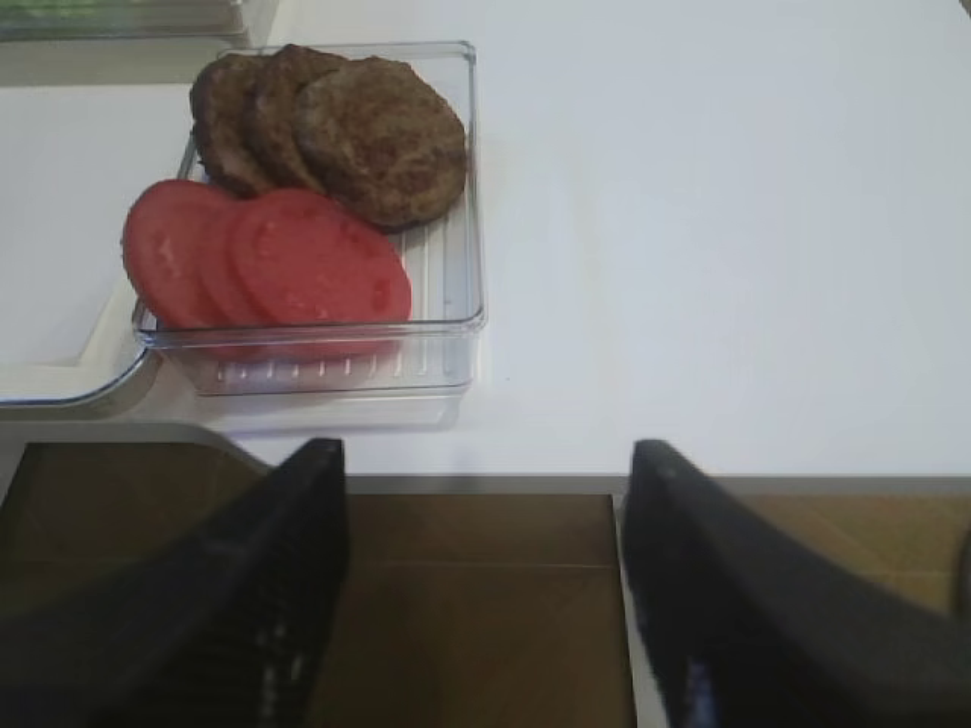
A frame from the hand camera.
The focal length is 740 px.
Check: the patty at (383, 140) lies to the left of the end effector?
Yes

How far is the patty at (383, 140) beyond where the jaws currently end, along the gripper axis? Reply in plain English.
264 millimeters from the fingertips.

wrist cam: the patty at (383, 140) above or below the jaws' center line, how far
Reply in plain English.
Jog 26 millimeters up.

